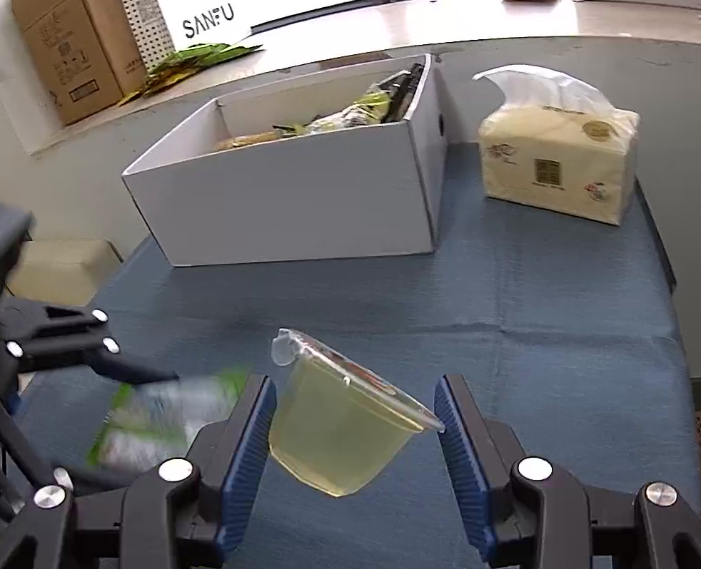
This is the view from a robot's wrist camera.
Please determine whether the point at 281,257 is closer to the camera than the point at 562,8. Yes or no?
yes
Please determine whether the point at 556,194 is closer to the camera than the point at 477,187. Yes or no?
yes
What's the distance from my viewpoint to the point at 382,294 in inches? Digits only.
13.5
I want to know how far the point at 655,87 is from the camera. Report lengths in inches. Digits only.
14.4
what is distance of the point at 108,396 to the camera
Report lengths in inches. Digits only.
13.1
